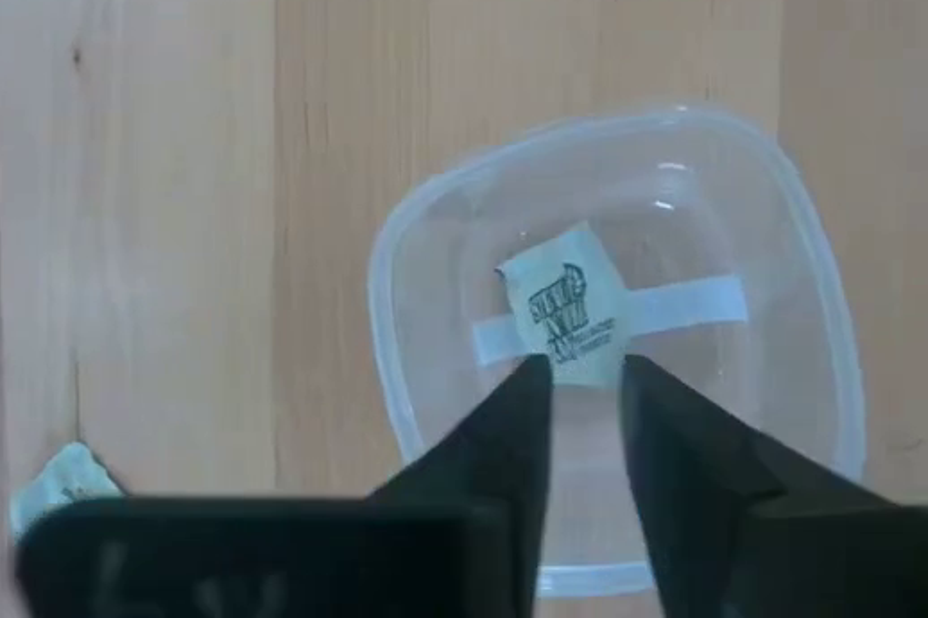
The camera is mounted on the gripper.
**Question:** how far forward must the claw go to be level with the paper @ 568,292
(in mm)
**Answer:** The paper @ 568,292: 50 mm.

